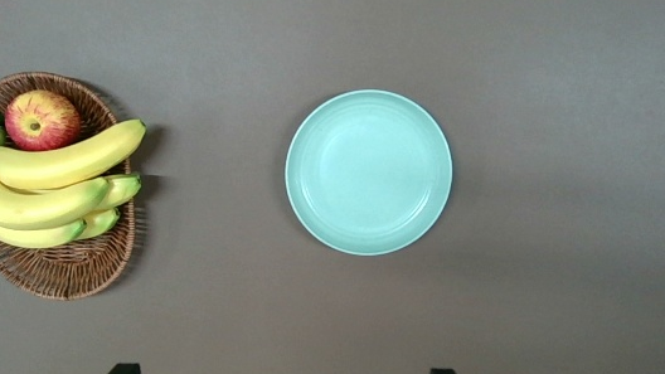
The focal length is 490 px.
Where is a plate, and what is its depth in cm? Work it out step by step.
Location: (370, 171)
Endpoints: (285, 172), (452, 172)
Apparent size = 452 - 285 = 167 px
Physical size ≈ 20.0 cm
Depth = focal length × physical size / apparent size = 490 × 20.0 / 167 = 58.7 cm
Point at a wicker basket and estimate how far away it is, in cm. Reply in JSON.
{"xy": [59, 268], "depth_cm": 63.1}
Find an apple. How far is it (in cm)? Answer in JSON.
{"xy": [40, 120], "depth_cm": 53.1}
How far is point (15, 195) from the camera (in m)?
0.530
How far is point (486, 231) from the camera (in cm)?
61.6
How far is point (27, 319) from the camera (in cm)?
65.7
